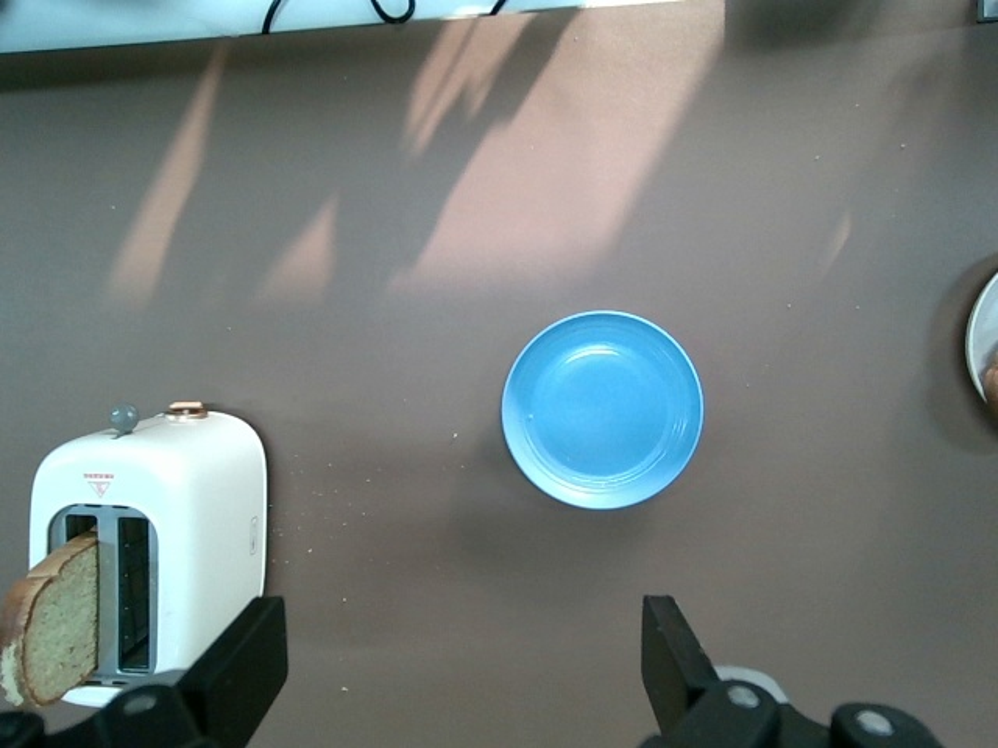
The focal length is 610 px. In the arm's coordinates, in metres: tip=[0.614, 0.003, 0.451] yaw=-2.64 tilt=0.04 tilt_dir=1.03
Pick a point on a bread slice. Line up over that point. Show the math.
Bread slice: at (50, 606)
Going straight down, the gripper lands at: (509, 395)
Error right in the image ≈ -0.329 m
Error up in the image ≈ -0.122 m
Image right, in the arm's axes = (cos(yaw), sin(yaw)) = (cos(-2.64), sin(-2.64)) = (-0.877, -0.481)
Image up, in the arm's axes = (-sin(yaw), cos(yaw)) = (0.481, -0.877)
Move = error right × image right + error up × image up = -0.329 × (-0.877, -0.481) + (-0.122) × (0.481, -0.877) = (0.230, 0.265) m
Goal = tip + move = (0.614, 0.003) + (0.230, 0.265) = (0.844, 0.268) m
Length of the move = √(0.230² + 0.265²) = 0.351 m
Already lined up (within 0.02 m)? 0.351 ≥ 0.02, so no
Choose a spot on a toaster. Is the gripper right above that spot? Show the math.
Toaster: at (172, 490)
Going straight down, the gripper lands at: (509, 395)
Error right in the image ≈ -0.263 m
Error up in the image ≈ -0.052 m
Image right, in the arm's axes = (cos(yaw), sin(yaw)) = (cos(-2.64), sin(-2.64)) = (-0.877, -0.481)
Image up, in the arm's axes = (-sin(yaw), cos(yaw)) = (0.481, -0.877)
Move = error right × image right + error up × image up = -0.263 × (-0.877, -0.481) + (-0.052) × (0.481, -0.877) = (0.206, 0.172) m
Goal = tip + move = (0.614, 0.003) + (0.206, 0.172) = (0.820, 0.175) m
Length of the move = √(0.206² + 0.172²) = 0.268 m
Lined up (within 0.02 m)? 0.268 ≥ 0.02, so no
